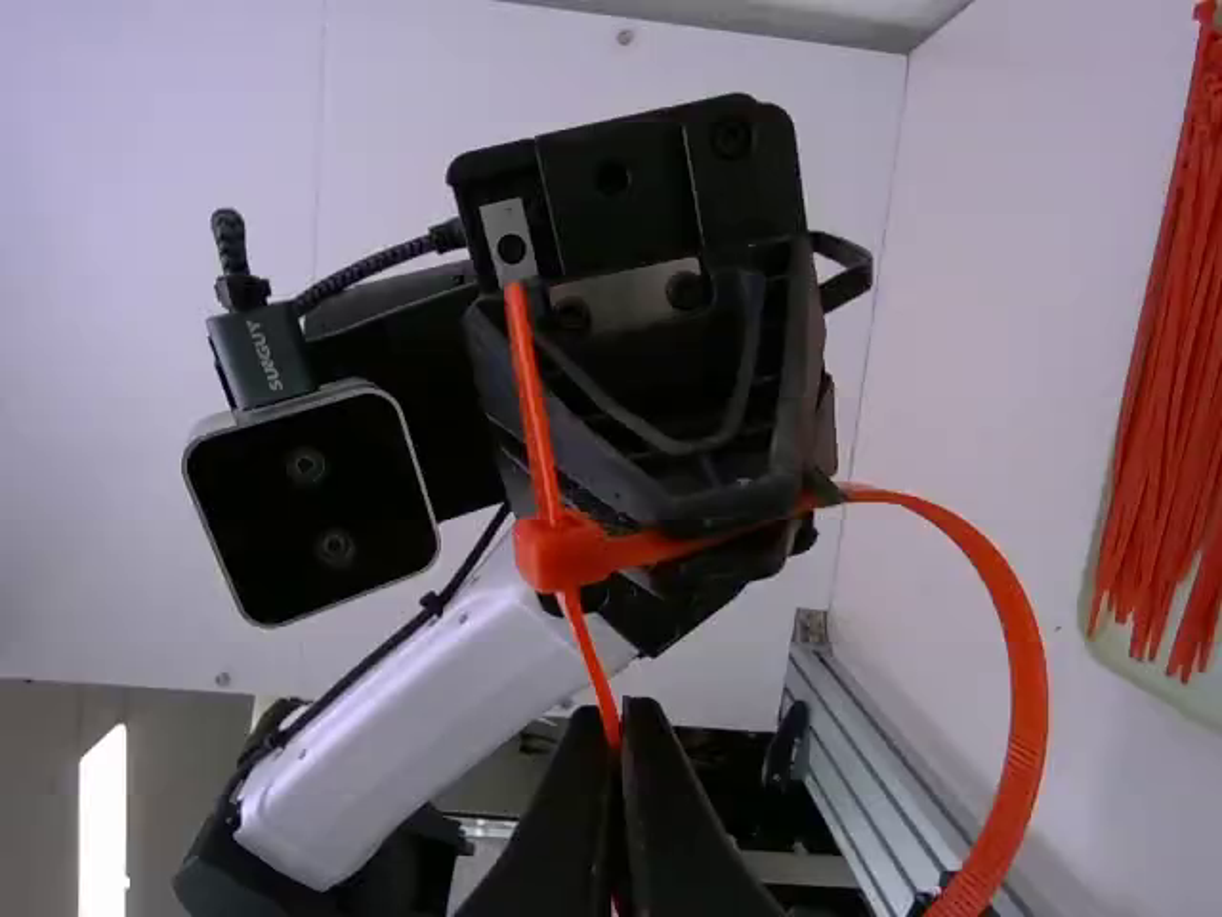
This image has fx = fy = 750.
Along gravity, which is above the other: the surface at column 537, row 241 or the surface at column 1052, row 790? The surface at column 537, row 241.
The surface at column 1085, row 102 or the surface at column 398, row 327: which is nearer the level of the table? The surface at column 1085, row 102.
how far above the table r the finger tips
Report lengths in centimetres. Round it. Around 33 cm.
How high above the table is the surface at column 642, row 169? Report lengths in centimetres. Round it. Around 33 cm.
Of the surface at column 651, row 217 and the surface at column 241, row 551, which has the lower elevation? The surface at column 651, row 217.
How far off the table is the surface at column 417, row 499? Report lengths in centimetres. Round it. Around 37 cm.
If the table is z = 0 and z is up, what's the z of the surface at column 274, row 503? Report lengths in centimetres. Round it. Around 39 cm.
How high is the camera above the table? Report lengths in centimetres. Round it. Around 34 cm.
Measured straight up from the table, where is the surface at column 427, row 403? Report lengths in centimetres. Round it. Around 37 cm.
